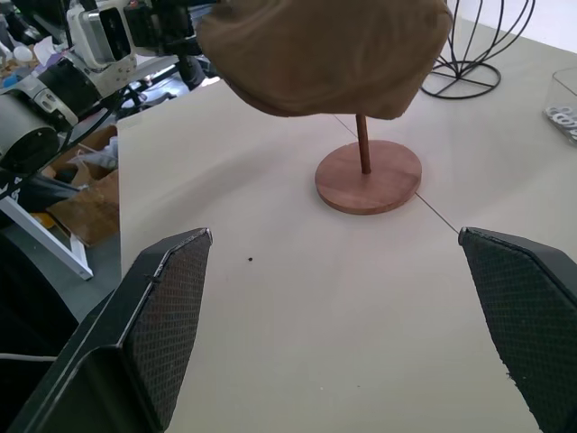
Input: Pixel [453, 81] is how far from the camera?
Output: 0.609 meters
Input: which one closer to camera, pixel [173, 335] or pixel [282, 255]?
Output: pixel [173, 335]
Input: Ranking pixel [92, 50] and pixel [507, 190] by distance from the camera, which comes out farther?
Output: pixel [507, 190]
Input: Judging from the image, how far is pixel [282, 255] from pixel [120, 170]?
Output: 0.400 meters
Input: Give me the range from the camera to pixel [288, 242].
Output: 0.443 meters
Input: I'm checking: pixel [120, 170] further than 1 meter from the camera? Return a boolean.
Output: false
